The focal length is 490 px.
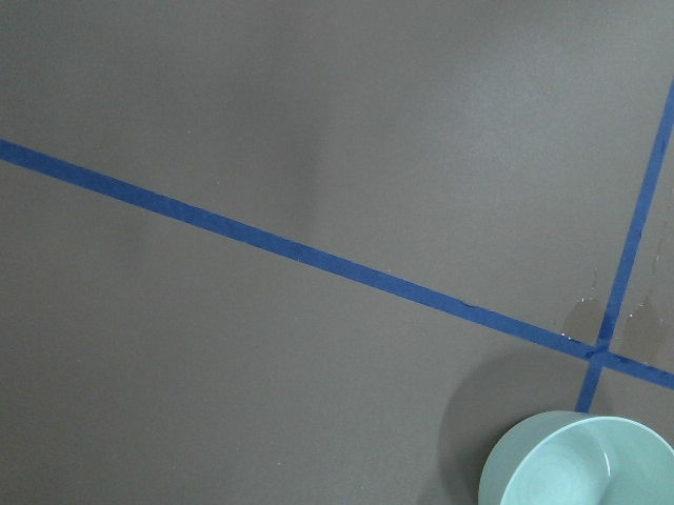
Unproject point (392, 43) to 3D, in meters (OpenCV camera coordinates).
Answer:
(0.032, -0.123, 0.285)

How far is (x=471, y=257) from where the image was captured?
296mm

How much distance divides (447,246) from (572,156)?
99mm

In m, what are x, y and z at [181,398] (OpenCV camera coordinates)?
(-0.086, 0.080, 0.271)

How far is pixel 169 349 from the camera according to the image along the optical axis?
10.61 inches

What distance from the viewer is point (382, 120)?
285 millimetres

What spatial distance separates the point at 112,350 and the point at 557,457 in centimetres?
27.1

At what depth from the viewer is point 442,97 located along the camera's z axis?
0.953 ft

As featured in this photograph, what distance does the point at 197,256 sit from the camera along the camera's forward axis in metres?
0.271

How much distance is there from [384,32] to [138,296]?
0.672 ft

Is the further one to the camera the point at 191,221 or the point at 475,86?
the point at 475,86

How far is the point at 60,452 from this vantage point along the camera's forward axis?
0.859ft

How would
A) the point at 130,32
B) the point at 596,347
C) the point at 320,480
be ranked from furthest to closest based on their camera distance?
the point at 596,347 → the point at 320,480 → the point at 130,32

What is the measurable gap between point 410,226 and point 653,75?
189 millimetres

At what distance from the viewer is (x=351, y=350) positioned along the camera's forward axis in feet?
0.937

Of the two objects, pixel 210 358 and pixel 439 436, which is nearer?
pixel 210 358

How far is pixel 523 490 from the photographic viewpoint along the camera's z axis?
30.0 cm

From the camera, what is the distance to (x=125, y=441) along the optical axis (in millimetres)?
267

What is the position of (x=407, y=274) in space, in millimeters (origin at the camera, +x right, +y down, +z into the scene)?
(42, 12, 290)

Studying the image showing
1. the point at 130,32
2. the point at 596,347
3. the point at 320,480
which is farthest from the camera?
the point at 596,347

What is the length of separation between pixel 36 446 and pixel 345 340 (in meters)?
0.176

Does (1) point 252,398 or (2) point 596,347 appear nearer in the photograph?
(1) point 252,398

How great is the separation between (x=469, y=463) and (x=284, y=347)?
13.5 cm
